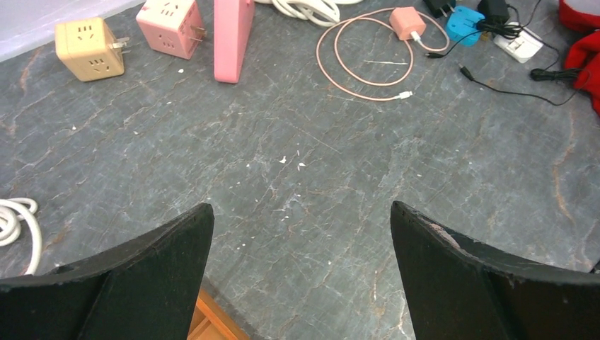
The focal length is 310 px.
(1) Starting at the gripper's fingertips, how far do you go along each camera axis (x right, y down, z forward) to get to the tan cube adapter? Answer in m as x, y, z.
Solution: (-0.267, -0.174, 0.227)
